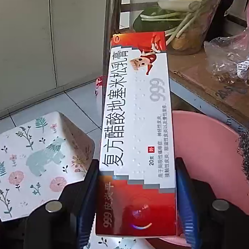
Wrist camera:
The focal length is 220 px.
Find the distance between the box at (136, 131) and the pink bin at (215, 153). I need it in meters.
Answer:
0.309 m or so.
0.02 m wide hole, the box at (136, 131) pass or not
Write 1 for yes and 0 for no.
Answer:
0
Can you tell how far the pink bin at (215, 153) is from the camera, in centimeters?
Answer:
Looks like 38.4 cm.
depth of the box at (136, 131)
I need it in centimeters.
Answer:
Approximately 11.8 cm.
